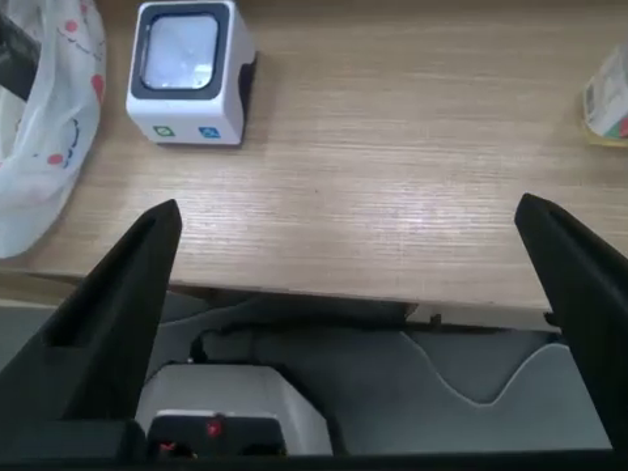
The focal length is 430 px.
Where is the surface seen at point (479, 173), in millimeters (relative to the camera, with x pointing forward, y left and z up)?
(375, -145, 55)

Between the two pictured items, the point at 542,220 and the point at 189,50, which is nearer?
the point at 542,220

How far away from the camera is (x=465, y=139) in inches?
15.13

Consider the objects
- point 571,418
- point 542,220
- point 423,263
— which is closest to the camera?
point 542,220

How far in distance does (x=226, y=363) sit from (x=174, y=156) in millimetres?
789

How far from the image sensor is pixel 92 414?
0.070m

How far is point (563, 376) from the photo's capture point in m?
1.016

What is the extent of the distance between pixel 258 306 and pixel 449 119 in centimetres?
82.6

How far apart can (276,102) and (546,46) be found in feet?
0.849

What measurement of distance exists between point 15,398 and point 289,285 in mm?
308

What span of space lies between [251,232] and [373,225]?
0.109 metres

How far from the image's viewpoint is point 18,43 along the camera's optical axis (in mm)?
369

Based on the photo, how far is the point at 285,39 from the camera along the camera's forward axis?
43.8cm

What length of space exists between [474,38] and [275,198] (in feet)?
0.806

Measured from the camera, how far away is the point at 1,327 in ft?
4.048

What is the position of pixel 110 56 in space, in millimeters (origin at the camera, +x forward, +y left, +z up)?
(462, 221, 195)

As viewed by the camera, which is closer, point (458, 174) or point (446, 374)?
point (458, 174)

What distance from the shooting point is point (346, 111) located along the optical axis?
16.02 inches

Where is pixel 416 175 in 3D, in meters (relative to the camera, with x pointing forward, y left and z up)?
(0.381, -0.092, 0.053)

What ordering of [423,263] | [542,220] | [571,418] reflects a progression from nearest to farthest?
[542,220]
[423,263]
[571,418]

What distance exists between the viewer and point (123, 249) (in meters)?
0.096

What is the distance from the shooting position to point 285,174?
39.8 centimetres

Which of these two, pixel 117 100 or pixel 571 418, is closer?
pixel 117 100
